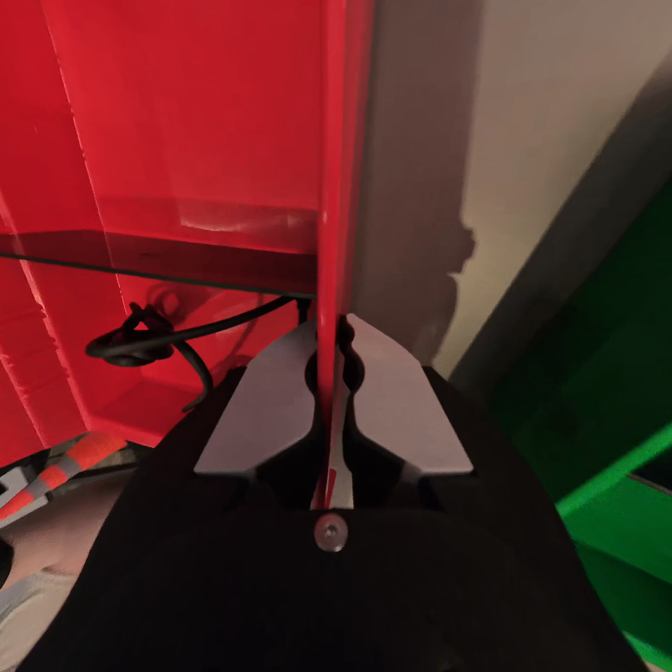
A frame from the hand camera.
What distance is there between point 368,188 and point 570,357 in centimetres?
=> 13.0 centimetres.
What distance is there between point 184,476 and point 350,7 in centimetres?
=> 11.4 centimetres.
What distance is there between point 587,524 and point 365,146 in centimetres?
=> 30.1 centimetres.
Work out how far point 365,146 is from the camera's viewpoint. Measure in centimetres.
=> 15.1 centimetres.
Tell me how far into the scene point 184,476 sits, measured from the camera. Measure in centimetres.
=> 6.3 centimetres.
